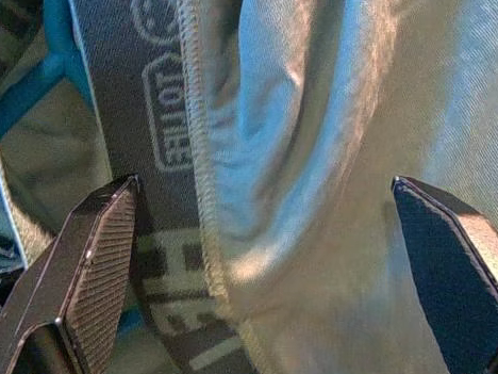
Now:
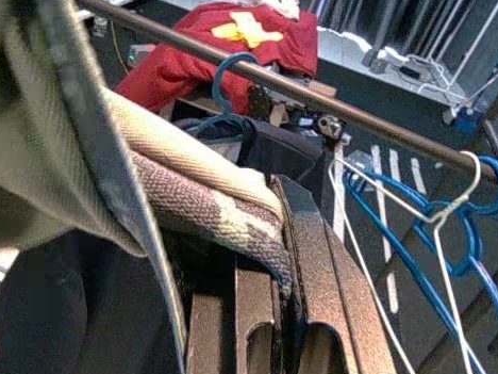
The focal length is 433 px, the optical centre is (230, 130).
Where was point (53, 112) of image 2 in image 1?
moved
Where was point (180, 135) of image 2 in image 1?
moved
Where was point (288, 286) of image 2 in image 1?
moved
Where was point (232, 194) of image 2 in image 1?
moved
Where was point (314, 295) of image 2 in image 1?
moved
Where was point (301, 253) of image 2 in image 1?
moved
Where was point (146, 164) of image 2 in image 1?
moved
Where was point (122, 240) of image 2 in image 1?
on the gripper
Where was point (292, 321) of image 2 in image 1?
on the gripper
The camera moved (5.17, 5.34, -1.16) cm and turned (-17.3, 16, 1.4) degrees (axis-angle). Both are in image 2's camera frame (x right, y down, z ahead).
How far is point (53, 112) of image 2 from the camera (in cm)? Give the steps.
In image 1: it moved, so can't triangulate
Depth by eye ≈ 7.1 cm
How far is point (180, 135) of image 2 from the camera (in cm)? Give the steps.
In image 1: it moved, so can't triangulate
Depth by eye ≈ 7.7 cm
